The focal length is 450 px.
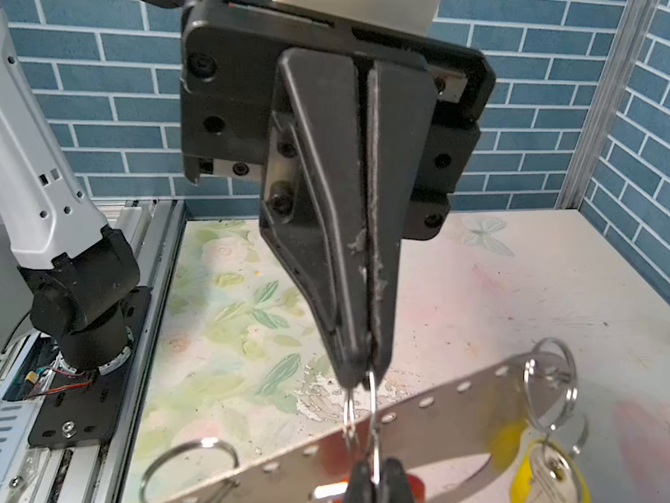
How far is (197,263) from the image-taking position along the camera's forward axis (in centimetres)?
65.4

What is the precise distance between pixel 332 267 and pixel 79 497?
0.424m

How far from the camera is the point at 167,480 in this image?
433 mm

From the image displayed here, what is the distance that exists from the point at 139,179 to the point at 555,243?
0.694m

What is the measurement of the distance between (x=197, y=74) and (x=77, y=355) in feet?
1.457

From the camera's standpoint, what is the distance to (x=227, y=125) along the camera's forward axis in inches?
5.37

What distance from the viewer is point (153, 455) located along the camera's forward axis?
449mm

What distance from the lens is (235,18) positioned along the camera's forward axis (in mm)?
117

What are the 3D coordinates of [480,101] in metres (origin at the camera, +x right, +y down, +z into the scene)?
(0.051, -0.048, 0.149)

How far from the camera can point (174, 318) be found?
1.896 ft

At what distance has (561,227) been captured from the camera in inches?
30.52

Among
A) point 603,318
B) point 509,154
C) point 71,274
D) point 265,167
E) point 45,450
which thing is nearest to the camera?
point 265,167

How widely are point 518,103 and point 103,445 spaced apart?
0.734 metres

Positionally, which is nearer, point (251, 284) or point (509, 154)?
point (251, 284)

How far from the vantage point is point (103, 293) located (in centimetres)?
44.2

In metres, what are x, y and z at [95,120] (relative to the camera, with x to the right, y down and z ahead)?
(-0.348, -0.182, 0.685)

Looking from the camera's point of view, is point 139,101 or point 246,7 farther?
point 139,101

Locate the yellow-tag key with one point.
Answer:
(547, 492)
